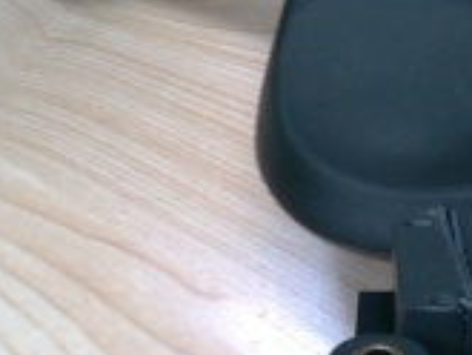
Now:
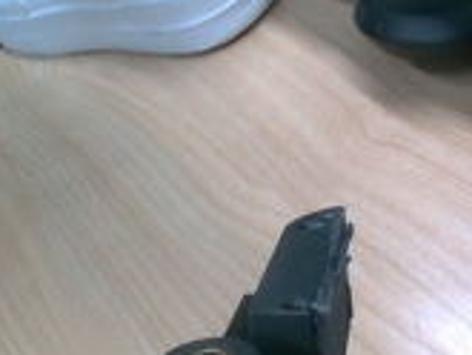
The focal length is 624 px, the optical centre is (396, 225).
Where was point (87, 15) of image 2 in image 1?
out of view
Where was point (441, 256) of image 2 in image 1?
[123, 145]
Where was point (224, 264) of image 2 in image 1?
out of view
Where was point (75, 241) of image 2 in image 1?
out of view
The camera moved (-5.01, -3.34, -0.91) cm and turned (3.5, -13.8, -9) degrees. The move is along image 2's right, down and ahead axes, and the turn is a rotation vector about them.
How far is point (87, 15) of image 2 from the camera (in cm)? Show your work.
In image 1: out of view, so can't triangulate
Estimated depth ≈ 37.4 cm
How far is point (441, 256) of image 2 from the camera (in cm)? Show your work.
In image 1: (123, 145)
Lens distortion: small
Without the rotation = (123, 145) rotated by (-3.5, 13.8, 9) degrees = (300, 160)
Shift in x = 300 - 441 = -141 px
Pixels from centre = 300 - 396 = -96 px
Depth = (focal length × move right - pixels from centre × move ahead) / shift = (624 × (-5.01) - (-96) × (-0.91)) / (-141) = (-3126.24 - 87.36) / (-141) = -3213.6 / (-141) = 22.8 cm
